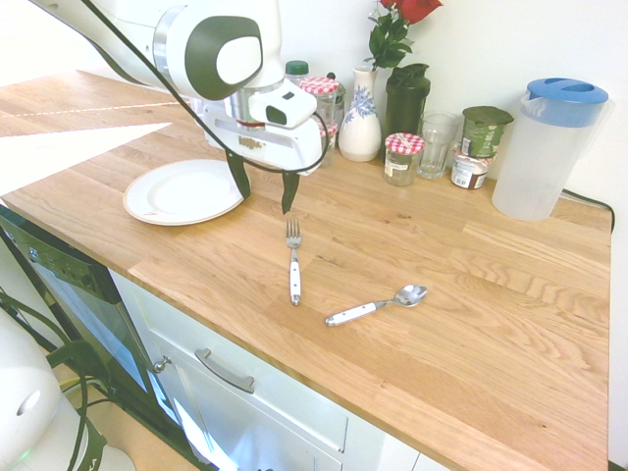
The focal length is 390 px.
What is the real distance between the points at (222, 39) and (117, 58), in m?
0.137
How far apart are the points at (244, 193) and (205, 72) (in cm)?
29.0
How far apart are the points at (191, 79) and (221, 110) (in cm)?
17.0
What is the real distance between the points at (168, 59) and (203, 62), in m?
0.040
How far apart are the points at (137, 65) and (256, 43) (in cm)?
13.3
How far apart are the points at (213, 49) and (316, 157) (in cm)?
20.6
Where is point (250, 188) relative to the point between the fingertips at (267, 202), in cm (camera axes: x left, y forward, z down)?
3.1, 1.3, -2.5
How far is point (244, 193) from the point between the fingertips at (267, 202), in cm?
4.2
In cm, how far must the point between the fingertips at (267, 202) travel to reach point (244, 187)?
4.6
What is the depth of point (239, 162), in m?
0.629
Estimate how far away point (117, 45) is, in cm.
42.4
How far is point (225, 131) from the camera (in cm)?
59.1
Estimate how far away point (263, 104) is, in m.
0.499
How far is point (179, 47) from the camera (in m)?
0.386
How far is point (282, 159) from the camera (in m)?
0.563
